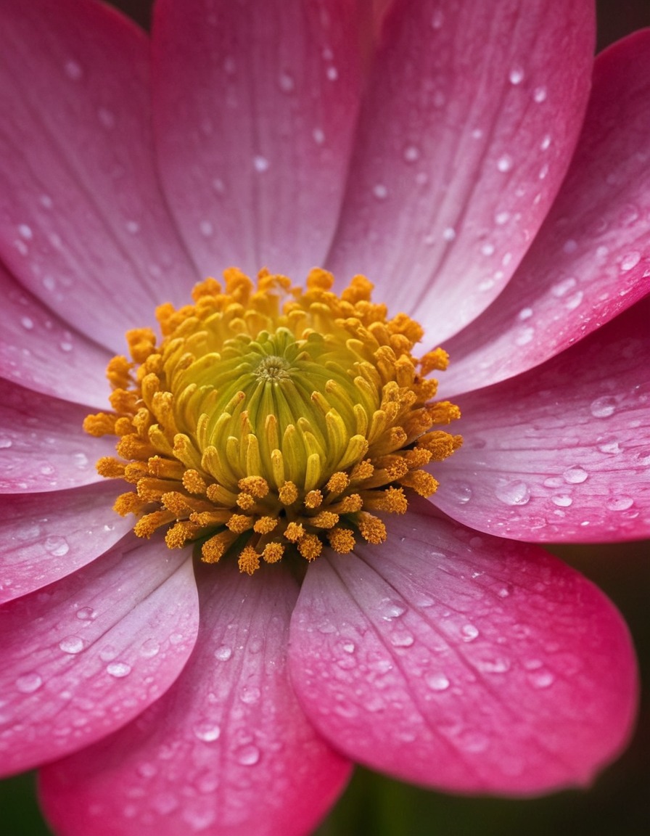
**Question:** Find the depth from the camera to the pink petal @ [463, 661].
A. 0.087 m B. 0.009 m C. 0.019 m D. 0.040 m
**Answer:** A.

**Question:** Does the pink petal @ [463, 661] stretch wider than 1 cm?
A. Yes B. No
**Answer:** A.

